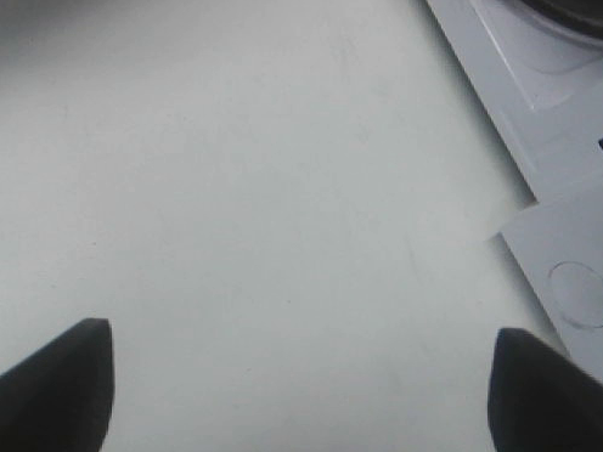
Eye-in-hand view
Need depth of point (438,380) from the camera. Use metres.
Roughly 0.308 m from the viewpoint.
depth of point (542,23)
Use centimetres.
33.1 cm from the camera.
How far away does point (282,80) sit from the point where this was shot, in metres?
Roughly 0.324 m from the viewpoint.
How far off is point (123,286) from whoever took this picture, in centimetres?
The depth is 26.9 cm.
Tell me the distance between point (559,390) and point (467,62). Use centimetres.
Just about 24.9 cm.
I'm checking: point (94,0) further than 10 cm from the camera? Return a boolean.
true
